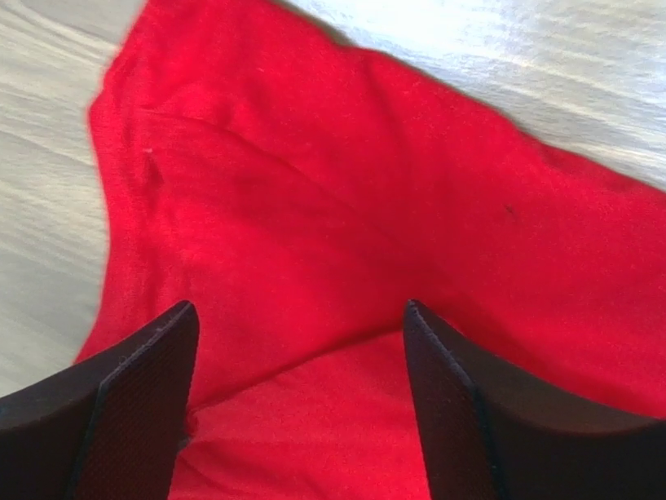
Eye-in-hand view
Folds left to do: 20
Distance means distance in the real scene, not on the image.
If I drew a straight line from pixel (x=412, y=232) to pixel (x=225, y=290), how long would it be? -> 3 in.
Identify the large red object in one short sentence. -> It is a piece of red fabric.
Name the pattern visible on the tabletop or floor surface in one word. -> Woodgrain
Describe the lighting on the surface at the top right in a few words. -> Bright, with a glare
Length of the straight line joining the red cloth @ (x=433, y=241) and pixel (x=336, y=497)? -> 5 in.
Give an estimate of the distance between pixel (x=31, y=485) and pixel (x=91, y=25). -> 8 in.
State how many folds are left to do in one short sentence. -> There are 20 folds left to do.
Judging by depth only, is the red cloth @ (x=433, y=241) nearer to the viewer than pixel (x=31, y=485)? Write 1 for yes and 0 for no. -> 0
